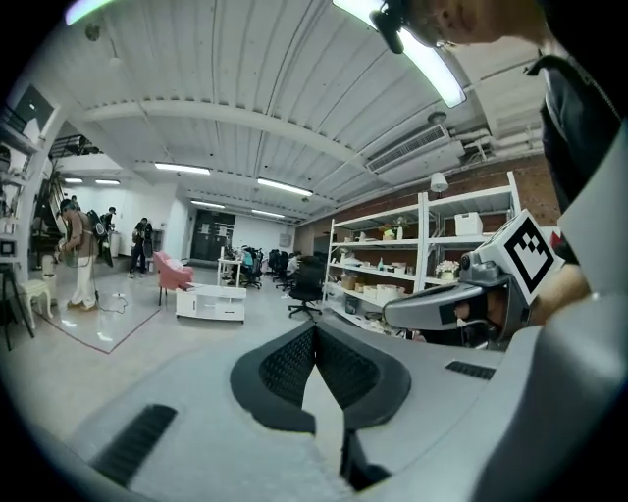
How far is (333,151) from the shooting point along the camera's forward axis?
202.0 cm

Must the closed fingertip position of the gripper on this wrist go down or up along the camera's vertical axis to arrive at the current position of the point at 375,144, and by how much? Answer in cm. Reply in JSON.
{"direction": "up", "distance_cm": 165.5}

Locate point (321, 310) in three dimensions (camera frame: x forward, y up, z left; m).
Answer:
(2.993, -1.335, -0.177)

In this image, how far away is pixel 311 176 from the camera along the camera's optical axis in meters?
3.195

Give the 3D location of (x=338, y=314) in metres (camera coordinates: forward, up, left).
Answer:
(2.887, -1.385, -0.519)

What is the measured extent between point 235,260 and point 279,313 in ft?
6.364

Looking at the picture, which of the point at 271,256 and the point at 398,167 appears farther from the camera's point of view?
the point at 271,256

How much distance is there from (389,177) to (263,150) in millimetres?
2296

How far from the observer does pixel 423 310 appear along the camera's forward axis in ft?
0.372

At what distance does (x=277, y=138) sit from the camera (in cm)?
205.6

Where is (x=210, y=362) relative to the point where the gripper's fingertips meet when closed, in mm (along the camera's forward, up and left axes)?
(925, -1051, 991)

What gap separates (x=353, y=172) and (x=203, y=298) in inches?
136.86

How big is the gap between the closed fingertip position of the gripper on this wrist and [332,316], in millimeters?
2998

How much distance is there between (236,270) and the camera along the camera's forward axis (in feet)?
13.226

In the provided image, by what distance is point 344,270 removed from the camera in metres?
2.713

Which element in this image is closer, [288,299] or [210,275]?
[288,299]

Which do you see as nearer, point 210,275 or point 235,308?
point 235,308

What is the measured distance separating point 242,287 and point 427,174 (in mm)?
5012

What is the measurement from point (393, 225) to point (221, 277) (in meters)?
4.642

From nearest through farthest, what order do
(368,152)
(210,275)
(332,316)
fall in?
(368,152) < (332,316) < (210,275)

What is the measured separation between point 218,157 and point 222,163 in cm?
22.2

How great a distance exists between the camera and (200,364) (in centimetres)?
96.2

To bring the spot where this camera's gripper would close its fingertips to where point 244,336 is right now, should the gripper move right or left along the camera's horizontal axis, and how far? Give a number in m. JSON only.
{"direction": "left", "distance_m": 0.886}

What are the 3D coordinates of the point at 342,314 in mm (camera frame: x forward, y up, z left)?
(2520, -1212, -543)

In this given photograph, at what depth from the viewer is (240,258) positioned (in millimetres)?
3774

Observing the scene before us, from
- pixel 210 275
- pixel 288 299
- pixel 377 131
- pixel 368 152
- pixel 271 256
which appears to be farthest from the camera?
pixel 271 256

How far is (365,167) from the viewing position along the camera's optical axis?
2.296 meters
